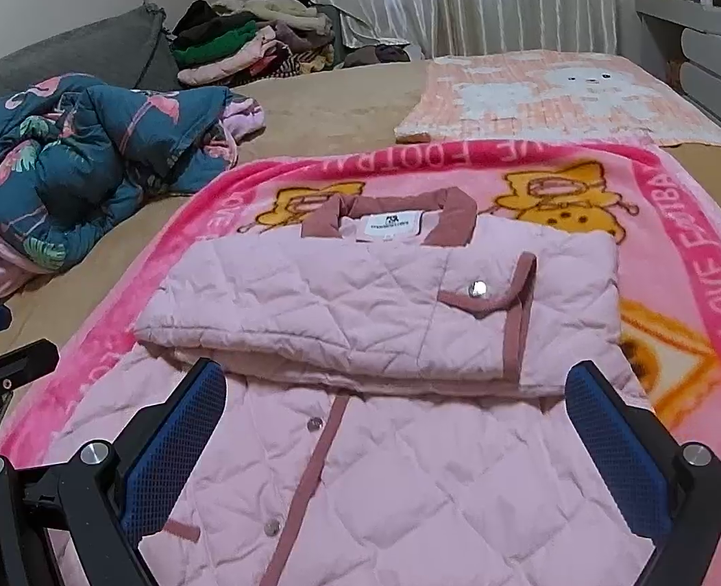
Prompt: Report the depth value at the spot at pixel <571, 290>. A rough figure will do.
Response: Its depth is about 35 cm.

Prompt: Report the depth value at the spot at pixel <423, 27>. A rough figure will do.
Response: Its depth is about 225 cm.

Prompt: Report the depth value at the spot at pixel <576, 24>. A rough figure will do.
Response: Its depth is about 203 cm.

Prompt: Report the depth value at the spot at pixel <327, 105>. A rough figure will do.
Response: Its depth is about 123 cm.

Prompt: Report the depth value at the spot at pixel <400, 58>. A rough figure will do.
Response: Its depth is about 222 cm.

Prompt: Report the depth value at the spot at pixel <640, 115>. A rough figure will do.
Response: Its depth is about 74 cm.

